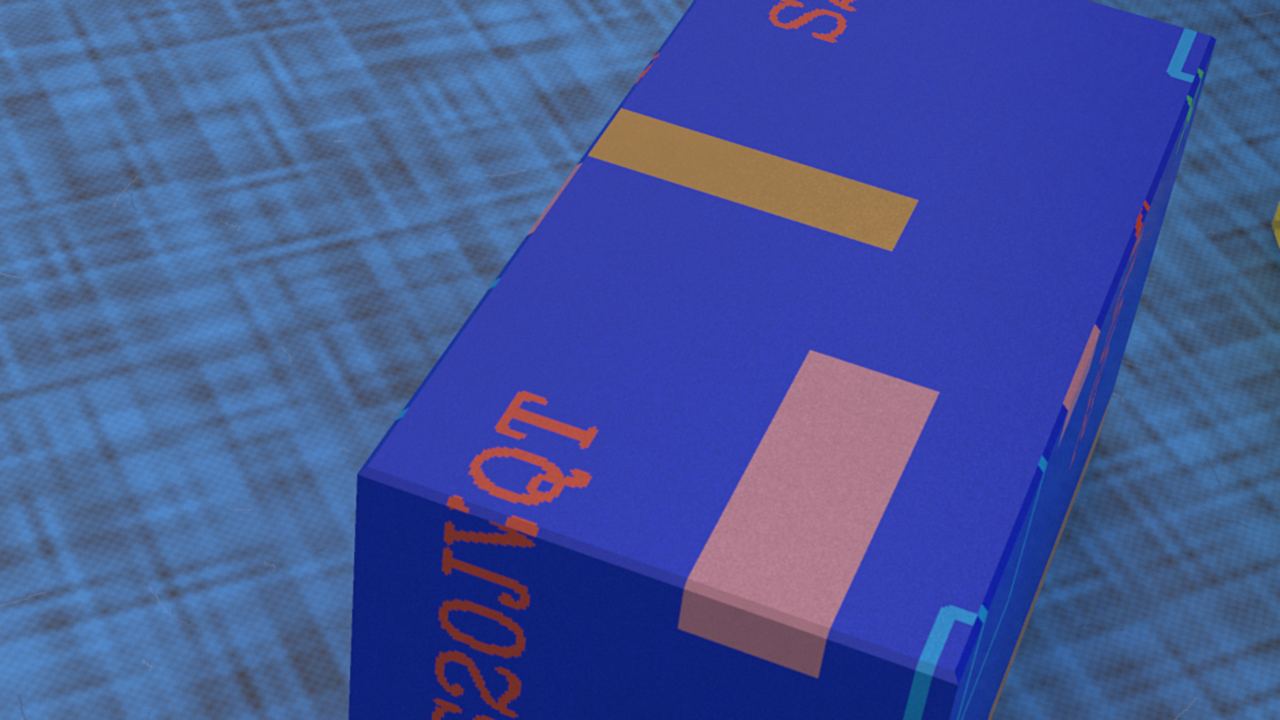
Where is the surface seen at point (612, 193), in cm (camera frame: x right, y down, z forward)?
(-0.3, -2.0, 31.0)

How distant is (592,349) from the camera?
28.8 centimetres

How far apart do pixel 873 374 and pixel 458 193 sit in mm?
152

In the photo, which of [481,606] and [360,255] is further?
[360,255]

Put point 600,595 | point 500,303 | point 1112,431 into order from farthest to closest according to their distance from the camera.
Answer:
point 1112,431, point 500,303, point 600,595

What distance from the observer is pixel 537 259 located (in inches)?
11.79

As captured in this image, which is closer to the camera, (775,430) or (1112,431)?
(775,430)

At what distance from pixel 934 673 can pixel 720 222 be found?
7.2cm

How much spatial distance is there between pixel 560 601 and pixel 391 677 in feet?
0.094

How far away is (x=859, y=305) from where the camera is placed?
0.980ft

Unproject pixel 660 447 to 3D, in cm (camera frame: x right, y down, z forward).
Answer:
(0.2, 0.9, 27.7)

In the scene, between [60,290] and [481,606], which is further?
[60,290]

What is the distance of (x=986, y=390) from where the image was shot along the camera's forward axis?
29.0 cm

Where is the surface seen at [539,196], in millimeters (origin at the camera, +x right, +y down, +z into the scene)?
(-17, -27, 430)

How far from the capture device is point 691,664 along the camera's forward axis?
26.9 cm

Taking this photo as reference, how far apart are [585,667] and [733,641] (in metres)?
0.019

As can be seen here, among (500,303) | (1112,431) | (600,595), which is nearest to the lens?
(600,595)

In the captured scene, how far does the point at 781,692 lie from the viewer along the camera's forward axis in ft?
0.876

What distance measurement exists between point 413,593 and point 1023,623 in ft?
0.350

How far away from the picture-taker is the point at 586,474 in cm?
27.3

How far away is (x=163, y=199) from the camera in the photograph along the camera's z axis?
1.376 ft

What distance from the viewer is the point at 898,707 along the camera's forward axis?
262 millimetres
